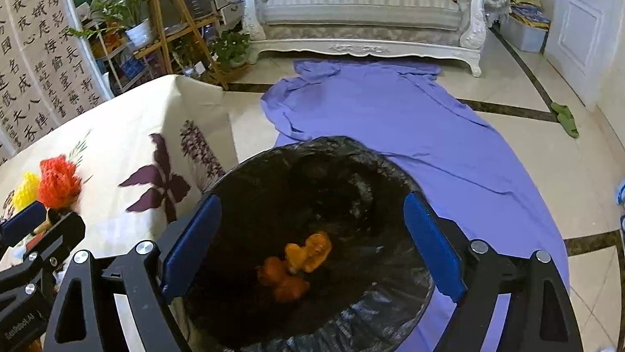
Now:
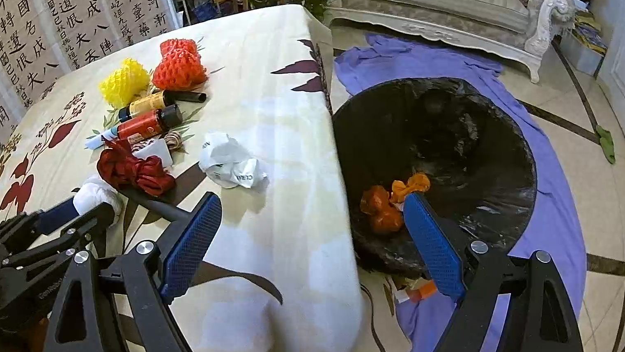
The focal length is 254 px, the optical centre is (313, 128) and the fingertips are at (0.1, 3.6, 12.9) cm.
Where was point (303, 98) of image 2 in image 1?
[131, 221]
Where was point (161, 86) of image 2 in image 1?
[46, 205]
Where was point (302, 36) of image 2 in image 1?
[154, 129]
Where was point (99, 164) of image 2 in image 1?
out of view
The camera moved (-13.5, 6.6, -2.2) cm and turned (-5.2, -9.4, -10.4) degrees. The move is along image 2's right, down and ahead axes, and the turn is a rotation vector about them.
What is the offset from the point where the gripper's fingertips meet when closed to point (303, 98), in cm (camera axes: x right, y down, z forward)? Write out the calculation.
Same point in image 1: (131, 221)
Lens distortion: too large to triangulate
Estimated depth ≈ 23.2 cm
Right of the camera = (x − centre x) × depth ÷ focal length = (303 − 313) × 23.2 ÷ 254 = -0.9 cm
Down from the camera = (y − centre y) × depth ÷ focal length = (98 − 128) × 23.2 ÷ 254 = -2.7 cm
Offset = (right, down, depth) − fingertips = (-0.9, -2.7, 23.2) − (0.1, 3.6, 12.9) = (-1.0, -6.3, 10.3) cm
Between the fingers? no
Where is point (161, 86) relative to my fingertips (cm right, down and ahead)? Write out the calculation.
Same point in image 1: (46, 205)
Lens distortion: too large to triangulate
Estimated depth ≈ 23.7 cm
Right of the camera ≈ -16.4 cm
Down from the camera ≈ -4.4 cm
Offset = (right, down, depth) − fingertips = (-16.4, -4.4, 23.7) − (0.1, 3.6, 12.9) = (-16.5, -8.0, 10.8) cm
Between the fingers? no
